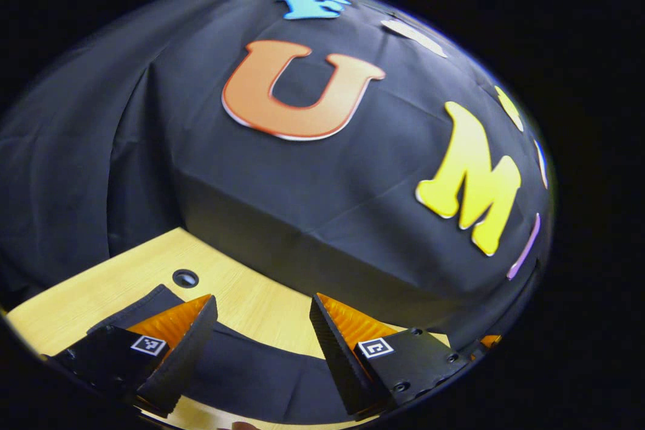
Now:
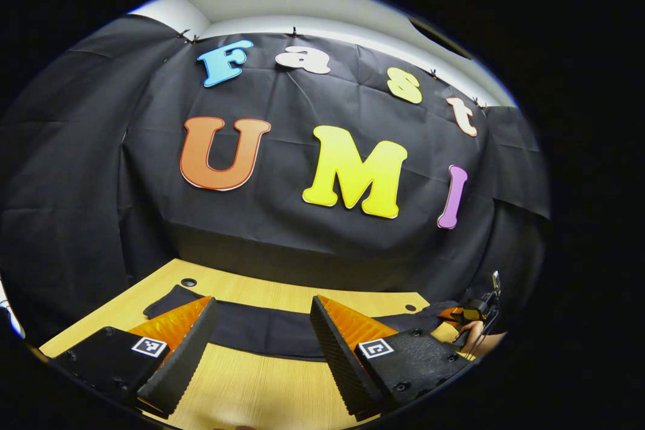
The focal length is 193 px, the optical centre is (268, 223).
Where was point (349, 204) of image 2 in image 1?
[464, 223]
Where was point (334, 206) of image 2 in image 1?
[449, 221]
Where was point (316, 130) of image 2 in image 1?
[448, 105]
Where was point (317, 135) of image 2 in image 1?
[450, 112]
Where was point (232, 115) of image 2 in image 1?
[325, 47]
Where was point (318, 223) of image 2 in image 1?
[421, 239]
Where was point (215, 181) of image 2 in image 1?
[278, 122]
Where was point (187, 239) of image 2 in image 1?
[201, 203]
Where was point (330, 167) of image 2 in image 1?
[459, 162]
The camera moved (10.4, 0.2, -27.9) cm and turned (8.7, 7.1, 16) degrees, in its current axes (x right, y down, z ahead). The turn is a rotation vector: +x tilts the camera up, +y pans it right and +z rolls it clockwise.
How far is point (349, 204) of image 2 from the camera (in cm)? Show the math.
Match in image 1: (464, 223)
Lens distortion: too large to triangulate
Estimated depth ≈ 59.7 cm
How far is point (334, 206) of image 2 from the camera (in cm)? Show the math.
Match in image 1: (449, 221)
Lens distortion: too large to triangulate
Estimated depth ≈ 60.0 cm
